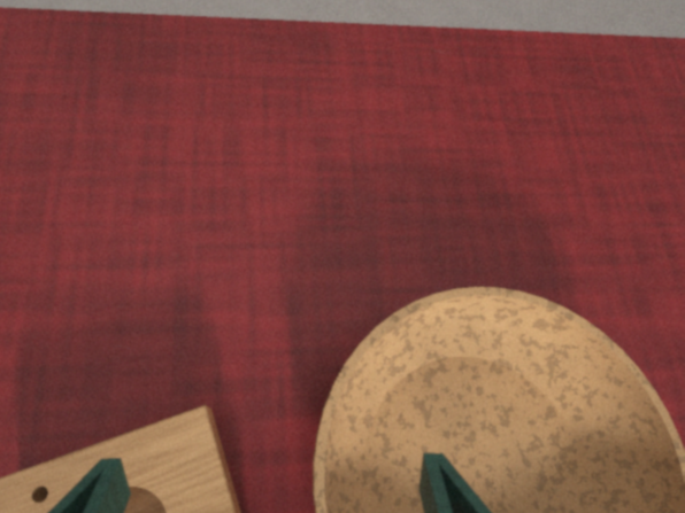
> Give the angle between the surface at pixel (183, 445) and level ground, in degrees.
0
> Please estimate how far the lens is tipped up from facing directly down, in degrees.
23
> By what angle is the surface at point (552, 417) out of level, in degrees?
0
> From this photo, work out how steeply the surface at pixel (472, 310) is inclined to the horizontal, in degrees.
65
